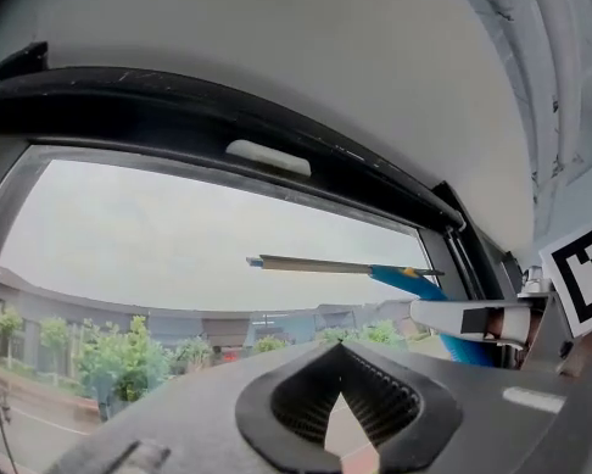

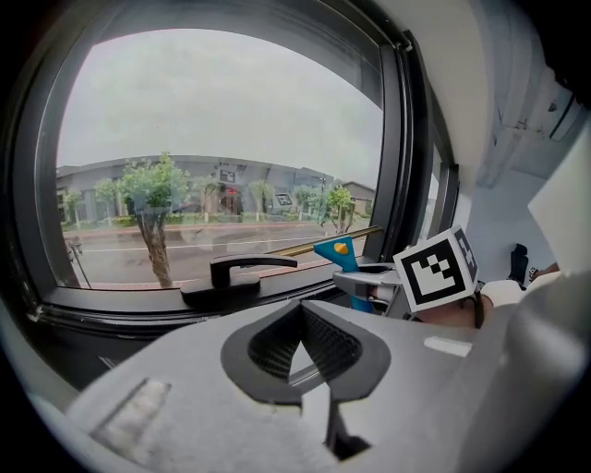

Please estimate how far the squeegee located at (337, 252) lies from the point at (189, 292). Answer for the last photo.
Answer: It's about 243 millimeters.
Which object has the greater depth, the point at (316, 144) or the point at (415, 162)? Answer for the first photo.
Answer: That would be the point at (415, 162).
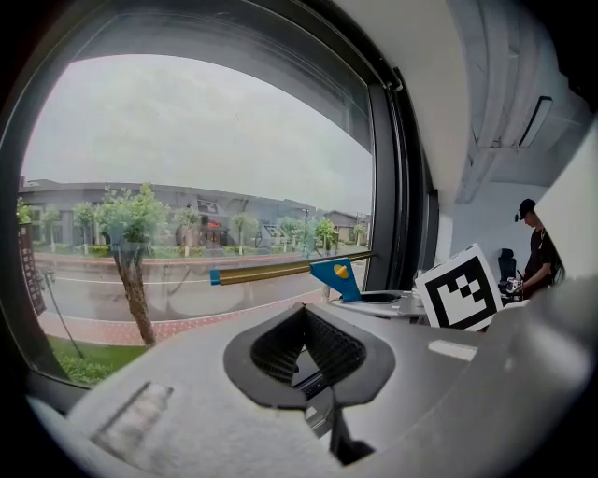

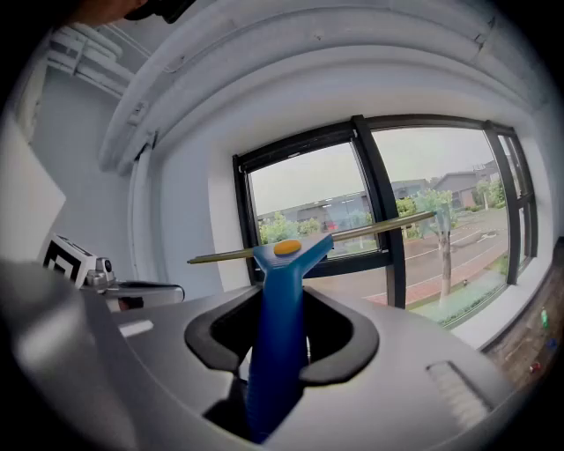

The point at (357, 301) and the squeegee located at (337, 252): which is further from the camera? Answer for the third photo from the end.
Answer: The more distant is the squeegee located at (337, 252).
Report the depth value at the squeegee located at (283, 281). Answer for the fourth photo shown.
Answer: 89 millimeters from the camera.
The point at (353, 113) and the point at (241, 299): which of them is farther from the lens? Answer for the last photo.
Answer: The point at (353, 113) is more distant.
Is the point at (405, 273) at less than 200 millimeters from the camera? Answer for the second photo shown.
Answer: yes
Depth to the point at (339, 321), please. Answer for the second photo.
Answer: The point at (339, 321) sits about 72 millimeters away.
